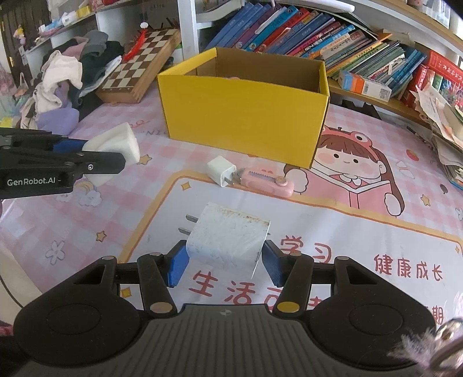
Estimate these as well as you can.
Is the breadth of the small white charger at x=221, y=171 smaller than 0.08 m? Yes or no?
yes
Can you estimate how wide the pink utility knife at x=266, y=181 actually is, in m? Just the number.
0.026
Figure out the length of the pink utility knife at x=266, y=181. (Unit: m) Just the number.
0.079
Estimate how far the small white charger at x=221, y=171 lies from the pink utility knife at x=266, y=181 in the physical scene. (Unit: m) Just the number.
0.058
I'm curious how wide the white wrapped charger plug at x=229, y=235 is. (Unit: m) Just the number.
0.045
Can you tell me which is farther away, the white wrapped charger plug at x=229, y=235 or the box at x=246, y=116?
box
